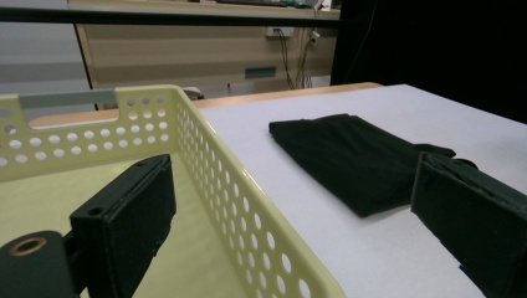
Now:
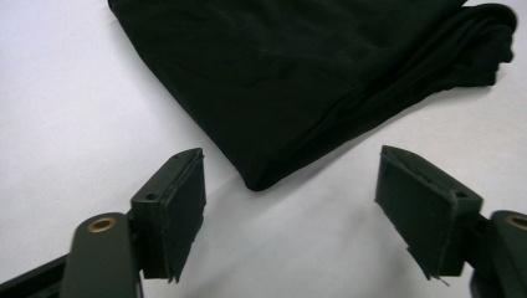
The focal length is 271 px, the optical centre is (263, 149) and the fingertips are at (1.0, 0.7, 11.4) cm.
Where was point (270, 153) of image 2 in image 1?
[371, 198]
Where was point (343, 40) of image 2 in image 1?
[393, 163]
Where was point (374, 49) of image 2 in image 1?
[409, 168]
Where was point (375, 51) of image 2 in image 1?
[410, 169]
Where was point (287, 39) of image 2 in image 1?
[365, 159]
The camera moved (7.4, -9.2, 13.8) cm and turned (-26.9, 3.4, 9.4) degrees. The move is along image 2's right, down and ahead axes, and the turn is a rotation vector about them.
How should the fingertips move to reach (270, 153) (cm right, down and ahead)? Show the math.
In image 1: (371, 198)
Lens distortion: small
Without the rotation = (371, 198) rotated by (26.9, -3.4, -9.4) degrees = (353, 51)
Shift in y = 51 - 153 = -102 px
Pixels from centre = 51 - 149 = -98 px
Depth = (focal length × move down - pixels from centre × move ahead) / shift = (271 × (-9.2) - (-98) × 13.8) / (-102) = (-2493.2 - (-1352.4)) / (-102) = -1140.8 / (-102) = 11.2 cm
Right of the camera = (x - centre x) × depth / focal length = (270 - 263) × 11.2 / 271 = 0.3 cm
Down from the camera = (y - centre y) × depth / focal length = (153 - 149) × 11.2 / 271 = 0.2 cm
From the fingertips = (right, down, depth) - fingertips = (0.3, 0.2, 11.2) - (1.0, 0.7, 11.4) = (-0.7, -0.5, -0.2) cm
If I closed now, would that point be between the fingertips? yes
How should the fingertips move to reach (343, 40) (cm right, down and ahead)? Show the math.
In image 1: (393, 163)
Lens distortion: small
Without the rotation = (393, 163) rotated by (26.9, -3.4, -9.4) degrees = (376, 8)
Shift in x = 376 - 343 = 33 px
Pixels from centre = 376 - 263 = 113 px
Depth = (focal length × move right - pixels from centre × move ahead) / shift = (271 × 7.4 - 113 × 13.8) / 33 = (2005.4 - 1559.4) / 33 = 446 / 33 = 13.5 cm
Right of the camera = (x - centre x) × depth / focal length = (343 - 263) × 13.5 / 271 = 4.0 cm
Down from the camera = (y - centre y) × depth / focal length = (40 - 149) × 13.5 / 271 = -5.4 cm
From the fingertips = (right, down, depth) - fingertips = (4.0, -5.4, 13.5) - (1.0, 0.7, 11.4) = (3.0, -6.1, 2.1) cm
If I closed now, would that point be between the fingertips? no
